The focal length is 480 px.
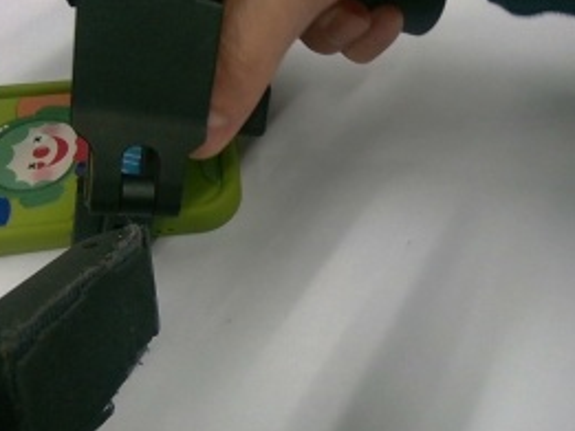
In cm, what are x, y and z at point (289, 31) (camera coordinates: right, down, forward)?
(0.1, -4.9, 12.7)

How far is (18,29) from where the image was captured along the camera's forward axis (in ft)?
0.82

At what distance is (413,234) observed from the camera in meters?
0.18

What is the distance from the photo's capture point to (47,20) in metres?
0.25

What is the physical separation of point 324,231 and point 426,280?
4.3 cm

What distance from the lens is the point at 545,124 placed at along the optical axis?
0.696ft

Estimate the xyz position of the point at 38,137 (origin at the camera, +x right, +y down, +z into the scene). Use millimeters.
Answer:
(-96, -31, 199)

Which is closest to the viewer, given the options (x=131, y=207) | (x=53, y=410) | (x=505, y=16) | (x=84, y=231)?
(x=53, y=410)

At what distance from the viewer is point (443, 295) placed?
17.0 cm

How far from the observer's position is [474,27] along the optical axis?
24.9 cm

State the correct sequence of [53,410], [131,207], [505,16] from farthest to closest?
[505,16], [131,207], [53,410]

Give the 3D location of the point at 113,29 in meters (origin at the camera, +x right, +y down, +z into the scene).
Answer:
(-0.038, -0.042, 0.112)

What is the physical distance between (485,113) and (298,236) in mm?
110

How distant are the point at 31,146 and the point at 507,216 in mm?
190

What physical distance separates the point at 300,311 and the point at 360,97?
108 mm

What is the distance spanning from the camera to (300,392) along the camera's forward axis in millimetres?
155

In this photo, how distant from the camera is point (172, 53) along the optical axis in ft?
0.38

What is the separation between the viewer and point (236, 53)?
0.12 meters

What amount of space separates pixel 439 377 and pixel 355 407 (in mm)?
30

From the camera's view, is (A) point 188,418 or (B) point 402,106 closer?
(A) point 188,418

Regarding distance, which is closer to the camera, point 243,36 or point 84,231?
point 243,36

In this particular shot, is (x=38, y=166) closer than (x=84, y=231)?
No

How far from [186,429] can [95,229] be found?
68 millimetres
